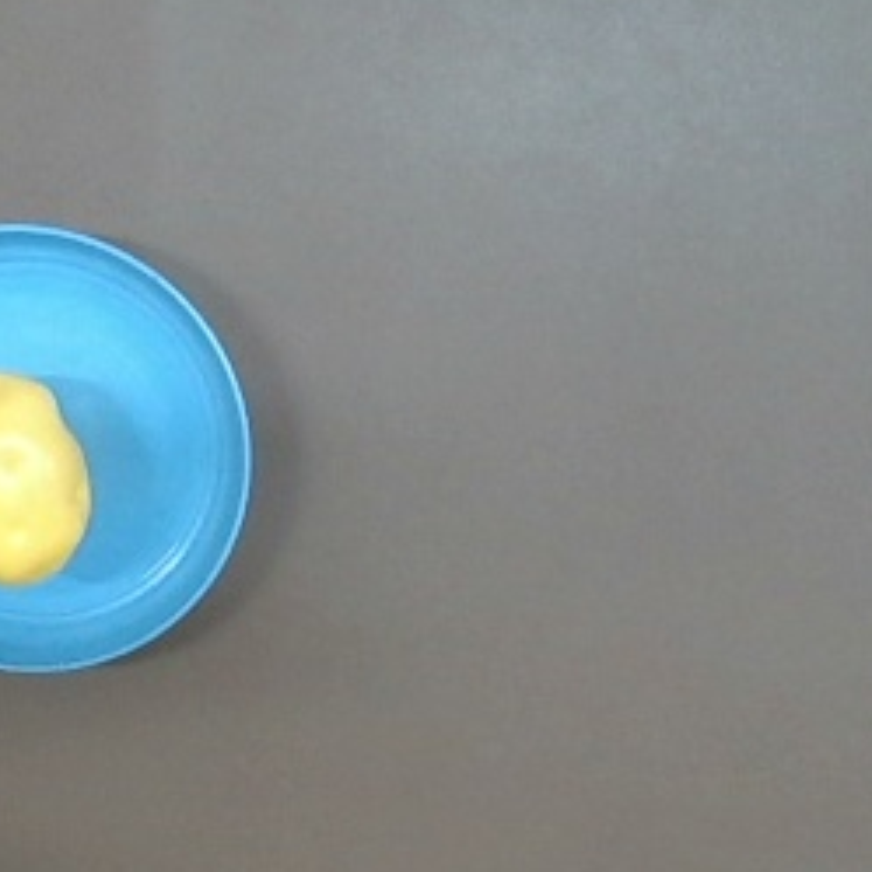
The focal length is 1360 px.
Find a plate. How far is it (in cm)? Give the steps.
Location: (57, 306)
Opposite edges: (24, 225), (24, 670)
Span in pixels = 670 - 225 = 445 px
Real span: about 19.7 cm
Depth = focal length * real span / span in pixels = 1360 * 19.7 / 445 = 60.2 cm
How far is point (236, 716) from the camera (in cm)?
64.1
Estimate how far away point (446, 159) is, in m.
0.588
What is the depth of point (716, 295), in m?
0.601
